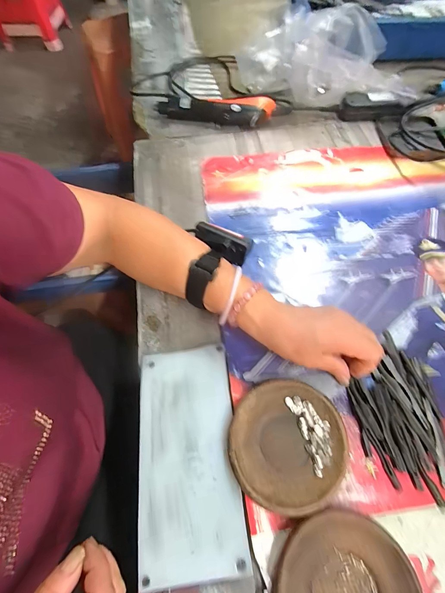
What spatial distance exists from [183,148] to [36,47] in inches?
91.55

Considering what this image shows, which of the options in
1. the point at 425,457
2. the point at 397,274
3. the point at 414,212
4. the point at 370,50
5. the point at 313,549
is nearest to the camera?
the point at 313,549

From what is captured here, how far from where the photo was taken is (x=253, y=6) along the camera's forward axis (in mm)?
755

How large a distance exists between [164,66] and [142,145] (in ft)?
0.851

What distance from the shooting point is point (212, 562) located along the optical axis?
244 millimetres

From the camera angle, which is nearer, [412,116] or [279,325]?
[279,325]

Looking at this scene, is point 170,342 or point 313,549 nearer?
point 313,549

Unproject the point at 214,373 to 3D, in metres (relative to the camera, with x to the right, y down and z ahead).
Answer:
(-0.008, 0.084, 0.316)

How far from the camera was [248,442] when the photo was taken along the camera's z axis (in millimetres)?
281

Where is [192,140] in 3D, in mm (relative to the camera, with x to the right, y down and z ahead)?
(-53, -279, 518)

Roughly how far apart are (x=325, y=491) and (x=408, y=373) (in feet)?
0.509

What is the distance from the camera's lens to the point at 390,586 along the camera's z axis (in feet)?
0.781

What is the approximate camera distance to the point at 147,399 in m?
0.308

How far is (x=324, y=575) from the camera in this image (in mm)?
242

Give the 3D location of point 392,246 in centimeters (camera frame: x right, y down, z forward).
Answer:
(23.7, -7.0, 40.5)

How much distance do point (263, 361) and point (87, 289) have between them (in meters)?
0.374

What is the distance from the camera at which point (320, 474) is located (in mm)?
270

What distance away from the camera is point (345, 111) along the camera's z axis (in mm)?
524

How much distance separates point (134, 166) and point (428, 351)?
499 mm

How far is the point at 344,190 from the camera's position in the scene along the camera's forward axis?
46.1 centimetres

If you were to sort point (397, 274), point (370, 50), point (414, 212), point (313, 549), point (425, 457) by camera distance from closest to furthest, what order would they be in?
point (313, 549) < point (425, 457) < point (397, 274) < point (414, 212) < point (370, 50)

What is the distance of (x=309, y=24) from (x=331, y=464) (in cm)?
62.9

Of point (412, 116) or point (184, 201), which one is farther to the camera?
point (412, 116)
